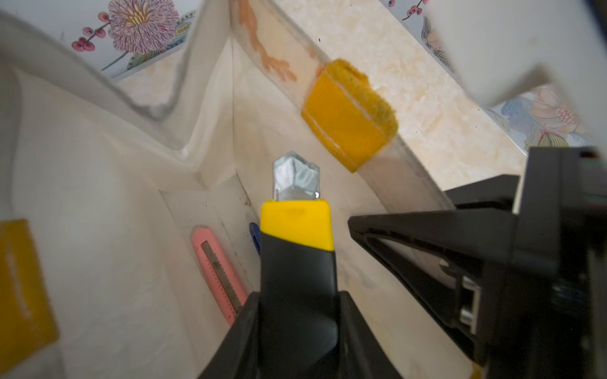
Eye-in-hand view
I want to know how far point (472, 291) is from the camera. Tell me briefly.
It's about 9.2 centimeters away.
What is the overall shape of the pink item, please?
Long and slim
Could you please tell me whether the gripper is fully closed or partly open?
Partly open
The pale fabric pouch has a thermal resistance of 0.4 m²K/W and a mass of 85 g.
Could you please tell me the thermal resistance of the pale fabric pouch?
The thermal resistance of the pale fabric pouch is 0.4 m²K/W.
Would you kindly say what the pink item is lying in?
A pale fabric pouch
